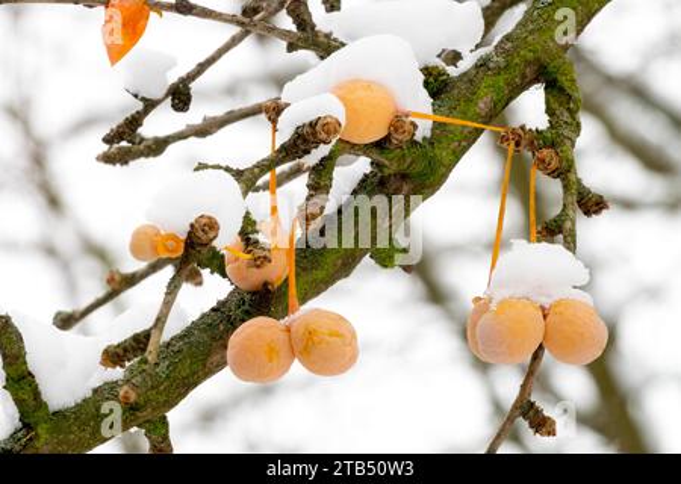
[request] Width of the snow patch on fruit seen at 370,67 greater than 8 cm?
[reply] no
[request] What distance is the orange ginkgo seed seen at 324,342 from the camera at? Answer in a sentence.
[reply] As far as I can tell, the orange ginkgo seed seen at 324,342 is 51.4 cm from the camera.
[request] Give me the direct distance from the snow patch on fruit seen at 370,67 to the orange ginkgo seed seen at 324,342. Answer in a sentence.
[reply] The actual distance between the snow patch on fruit seen at 370,67 and the orange ginkgo seed seen at 324,342 is close to 10.6 cm.
